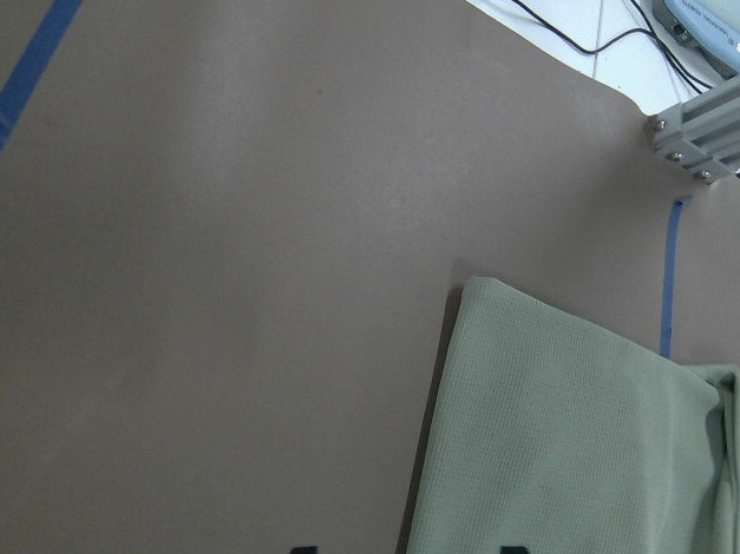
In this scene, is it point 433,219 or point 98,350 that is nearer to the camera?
point 98,350

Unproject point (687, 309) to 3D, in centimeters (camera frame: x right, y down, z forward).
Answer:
(22.7, 2.3, 39.2)

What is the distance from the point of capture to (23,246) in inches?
8.57

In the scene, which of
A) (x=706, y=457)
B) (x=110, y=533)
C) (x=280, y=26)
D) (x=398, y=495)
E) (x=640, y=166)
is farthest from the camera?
(x=640, y=166)

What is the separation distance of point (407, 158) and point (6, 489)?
239 mm

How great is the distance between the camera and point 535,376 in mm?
316

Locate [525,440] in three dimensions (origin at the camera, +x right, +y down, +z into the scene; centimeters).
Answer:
(8.6, 9.1, 30.4)

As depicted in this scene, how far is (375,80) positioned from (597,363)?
0.699 ft

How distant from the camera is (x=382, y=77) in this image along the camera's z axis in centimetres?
31.5

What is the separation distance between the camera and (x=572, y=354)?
32.7 cm

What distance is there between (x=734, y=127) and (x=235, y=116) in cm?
32.8

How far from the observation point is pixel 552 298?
13.31 inches

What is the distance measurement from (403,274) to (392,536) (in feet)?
0.425

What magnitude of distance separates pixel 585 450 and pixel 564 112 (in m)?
0.223

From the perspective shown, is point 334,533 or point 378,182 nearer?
point 334,533

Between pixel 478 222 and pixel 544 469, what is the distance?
145 mm

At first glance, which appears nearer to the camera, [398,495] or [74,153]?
[74,153]

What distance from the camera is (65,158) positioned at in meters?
0.231

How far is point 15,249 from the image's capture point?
216mm

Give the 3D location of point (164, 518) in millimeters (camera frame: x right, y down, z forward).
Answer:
(-82, 97, 219)

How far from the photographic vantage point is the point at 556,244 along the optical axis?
348 mm

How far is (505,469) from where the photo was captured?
293 millimetres

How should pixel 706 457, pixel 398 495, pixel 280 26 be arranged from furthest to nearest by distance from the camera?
pixel 706 457 → pixel 280 26 → pixel 398 495
